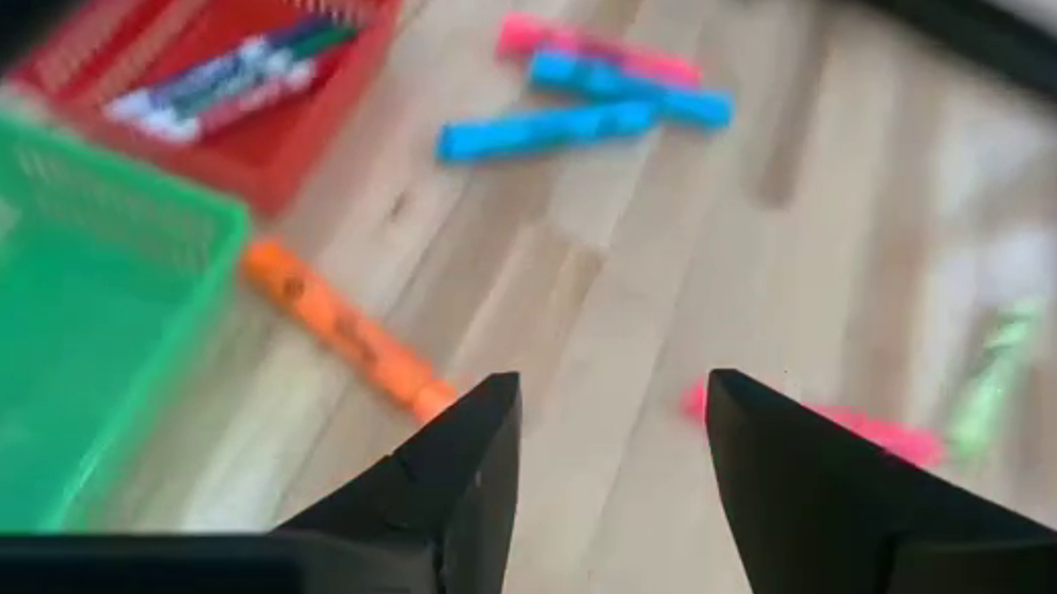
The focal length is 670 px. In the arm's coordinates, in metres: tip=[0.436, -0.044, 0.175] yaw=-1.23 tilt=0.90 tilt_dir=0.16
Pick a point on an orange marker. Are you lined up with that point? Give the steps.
Orange marker: pixel (343, 330)
Where the gripper would land if it went straight down: (488, 563)
Offset right in the image ≈ -0.067 m
Offset up in the image ≈ 0.085 m
Image right, in the arm's axes = (cos(yaw), sin(yaw)) = (cos(-1.23), sin(-1.23)) = (0.334, -0.942)
Image up, in the arm's axes = (-sin(yaw), cos(yaw)) = (0.942, 0.334)
Move = offset right × image right + offset up × image up = -0.067 × (0.334, -0.942) + 0.085 × (0.942, 0.334) = (0.058, 0.092) m
Goal = tip + move = (0.436, -0.044) + (0.058, 0.092) = (0.494, 0.048) m
Length of the move = √(0.058² + 0.092²) = 0.109 m
Lined up (within 0.02 m)? 0.109 ≥ 0.02, so no
